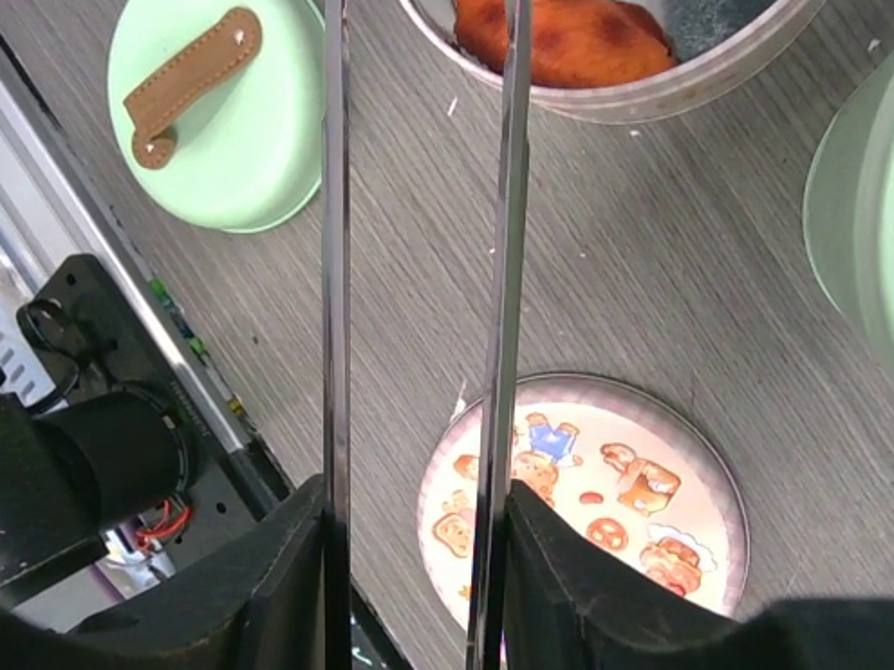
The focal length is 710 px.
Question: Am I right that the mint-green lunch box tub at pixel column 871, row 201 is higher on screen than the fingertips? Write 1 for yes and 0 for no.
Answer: 1

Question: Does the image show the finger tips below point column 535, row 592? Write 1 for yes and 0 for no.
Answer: 0

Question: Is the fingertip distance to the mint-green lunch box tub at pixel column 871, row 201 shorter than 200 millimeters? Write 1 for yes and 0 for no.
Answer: 1

